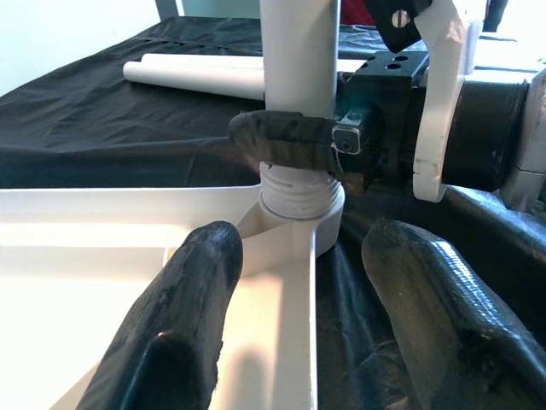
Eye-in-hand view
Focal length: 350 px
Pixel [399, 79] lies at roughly 13.6cm from the camera.
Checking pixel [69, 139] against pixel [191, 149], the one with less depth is pixel [191, 149].
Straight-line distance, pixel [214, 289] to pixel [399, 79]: 11.2cm.
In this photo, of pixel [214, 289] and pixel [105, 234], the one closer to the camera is pixel [214, 289].
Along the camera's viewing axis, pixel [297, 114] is 17.0cm out.
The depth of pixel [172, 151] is 33.2cm.
